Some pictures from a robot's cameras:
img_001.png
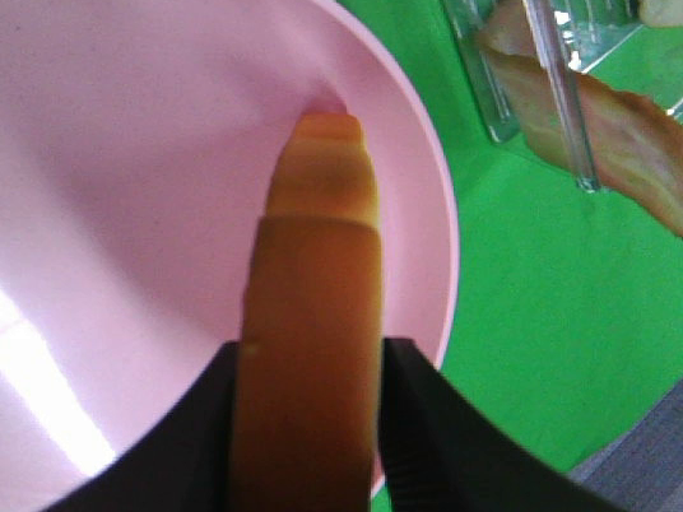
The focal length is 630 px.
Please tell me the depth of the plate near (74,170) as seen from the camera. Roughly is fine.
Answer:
Maybe 161 millimeters.
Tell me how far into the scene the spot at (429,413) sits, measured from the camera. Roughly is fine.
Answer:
91 millimeters from the camera.
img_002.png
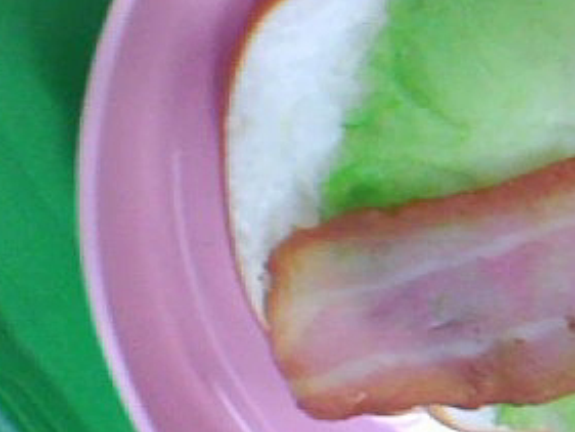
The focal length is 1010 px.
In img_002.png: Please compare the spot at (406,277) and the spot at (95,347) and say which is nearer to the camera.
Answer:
The spot at (406,277), by the look of it.
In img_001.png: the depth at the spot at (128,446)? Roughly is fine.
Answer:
I'd say 198 millimeters.
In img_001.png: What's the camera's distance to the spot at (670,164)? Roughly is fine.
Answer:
About 168 millimeters from the camera.
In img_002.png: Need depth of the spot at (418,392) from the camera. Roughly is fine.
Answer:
That's 199 millimeters.
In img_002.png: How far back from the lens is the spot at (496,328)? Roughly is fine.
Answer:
It's about 191 millimeters away.
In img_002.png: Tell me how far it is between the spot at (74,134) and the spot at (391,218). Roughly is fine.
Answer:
About 75 millimeters, straight-line.
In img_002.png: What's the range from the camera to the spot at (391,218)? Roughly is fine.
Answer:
Close to 191 millimeters.
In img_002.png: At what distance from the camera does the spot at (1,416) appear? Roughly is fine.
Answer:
The spot at (1,416) sits about 239 millimeters away.
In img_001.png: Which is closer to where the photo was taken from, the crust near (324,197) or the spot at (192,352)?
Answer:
the crust near (324,197)
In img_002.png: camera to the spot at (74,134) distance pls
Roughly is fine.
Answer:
Roughly 220 millimeters.
